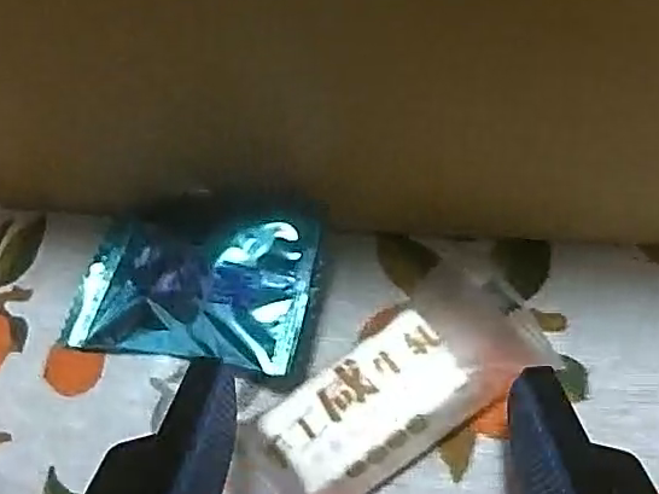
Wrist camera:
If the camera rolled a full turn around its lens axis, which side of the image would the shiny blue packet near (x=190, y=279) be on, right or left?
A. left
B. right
A
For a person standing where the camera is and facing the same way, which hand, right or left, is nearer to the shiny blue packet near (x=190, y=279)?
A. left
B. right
A
